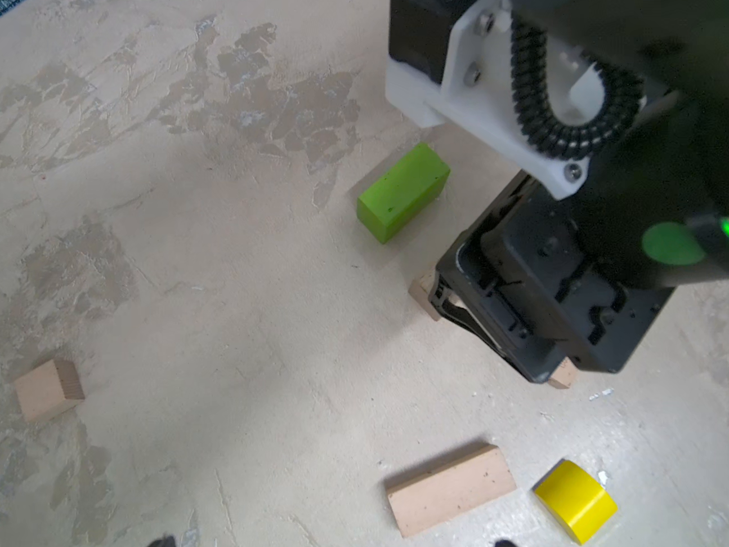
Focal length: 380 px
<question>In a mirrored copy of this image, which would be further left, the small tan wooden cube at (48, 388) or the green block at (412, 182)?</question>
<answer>The green block.</answer>
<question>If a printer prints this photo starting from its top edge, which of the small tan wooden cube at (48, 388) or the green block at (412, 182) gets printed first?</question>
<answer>The green block.</answer>
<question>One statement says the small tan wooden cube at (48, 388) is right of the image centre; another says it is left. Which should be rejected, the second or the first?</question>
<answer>The first.</answer>
